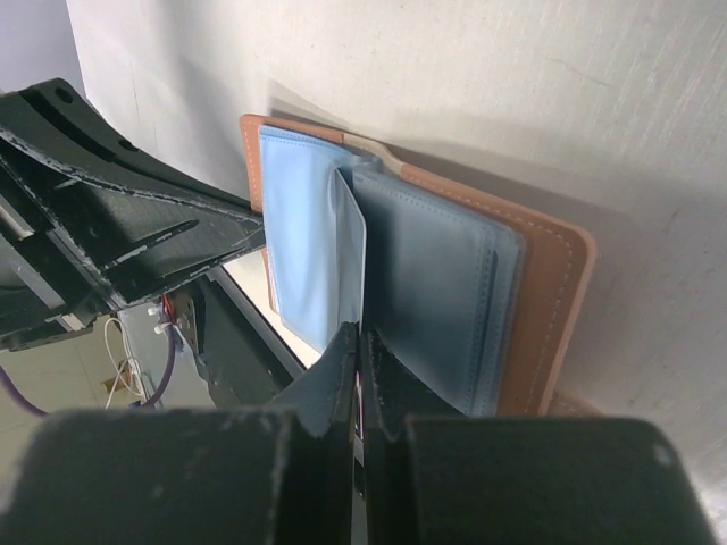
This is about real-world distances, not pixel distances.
Query: What's the spatial distance between point 260,198 and point 348,293? Tell me briefly.
Result: Somewhere around 0.073 meters.
Query: Taking depth into account, what's the distance between point 336,407 and point 343,523? Answer in a sentence.
Result: It's about 0.018 meters.
Query: Quick check: how far is point 506,349 from point 692,201? Tell me briefly.
Result: Estimated: 0.050 meters.
Query: Next: point 692,201 or point 506,349, which is closer to the camera? Tell me briefly.
Result: point 692,201
Query: nearer the camera? point 454,235 or point 336,407
Tell me briefly.
Result: Point 336,407, it seems.
Query: Check: point 260,198 nearer than 0.08 meters to camera? Return a boolean.
Result: false
Query: Has point 343,523 got more than 0.1 meters of space between it and the camera? Return a boolean.
Result: false
